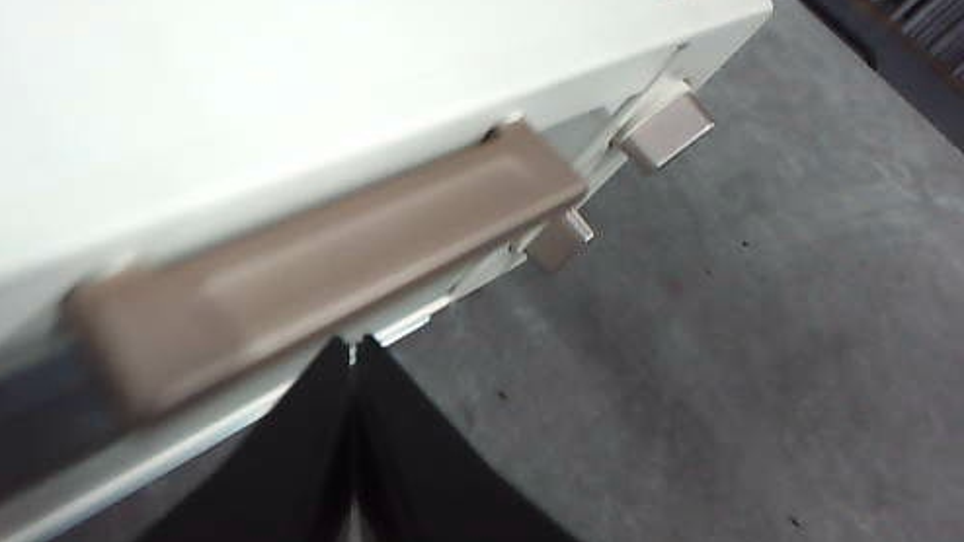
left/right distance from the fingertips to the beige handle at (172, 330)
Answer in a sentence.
The left/right displacement of the beige handle relative to the tool tip is 3.3 cm left.
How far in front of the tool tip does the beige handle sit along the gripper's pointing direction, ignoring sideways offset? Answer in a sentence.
The axial distance from the jaws to the beige handle is 3.2 cm.
